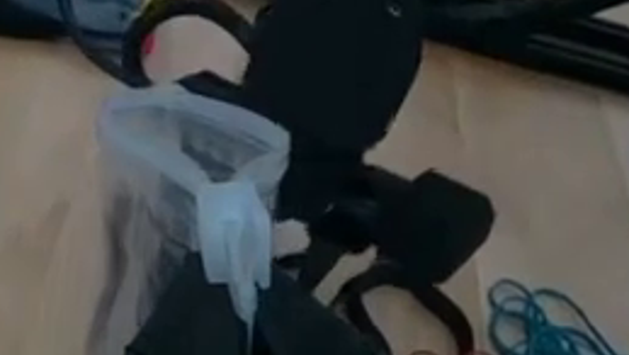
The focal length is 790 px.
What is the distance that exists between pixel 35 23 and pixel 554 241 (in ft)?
1.262

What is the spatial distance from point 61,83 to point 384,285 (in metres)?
0.247

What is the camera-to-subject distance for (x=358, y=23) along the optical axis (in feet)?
0.943

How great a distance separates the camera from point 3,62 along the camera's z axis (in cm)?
50.7

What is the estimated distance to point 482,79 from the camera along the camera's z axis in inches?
26.11

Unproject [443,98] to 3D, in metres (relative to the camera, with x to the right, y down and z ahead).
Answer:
(0.095, -0.061, 0.631)

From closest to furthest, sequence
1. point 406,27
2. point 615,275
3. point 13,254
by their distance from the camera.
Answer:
point 406,27 < point 13,254 < point 615,275

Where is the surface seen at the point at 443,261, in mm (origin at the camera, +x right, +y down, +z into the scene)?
(57, 38, 382)

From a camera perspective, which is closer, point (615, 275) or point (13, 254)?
point (13, 254)

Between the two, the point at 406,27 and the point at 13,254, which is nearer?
the point at 406,27

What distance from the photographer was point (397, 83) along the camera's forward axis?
29.3 cm

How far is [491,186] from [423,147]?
0.174 feet

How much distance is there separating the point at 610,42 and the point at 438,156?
0.239 m

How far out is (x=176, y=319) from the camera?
0.081 metres

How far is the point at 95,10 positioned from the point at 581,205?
1.220 ft

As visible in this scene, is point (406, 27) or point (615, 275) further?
point (615, 275)

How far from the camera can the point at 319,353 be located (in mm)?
77

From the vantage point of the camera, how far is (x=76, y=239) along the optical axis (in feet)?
1.441

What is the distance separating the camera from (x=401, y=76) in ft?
0.960

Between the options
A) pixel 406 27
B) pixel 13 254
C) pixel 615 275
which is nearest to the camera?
pixel 406 27

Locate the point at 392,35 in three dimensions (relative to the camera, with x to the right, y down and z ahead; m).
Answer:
(0.026, -0.051, 0.289)

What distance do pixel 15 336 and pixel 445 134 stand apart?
0.346 m

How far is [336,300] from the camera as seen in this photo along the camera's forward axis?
1.552 feet
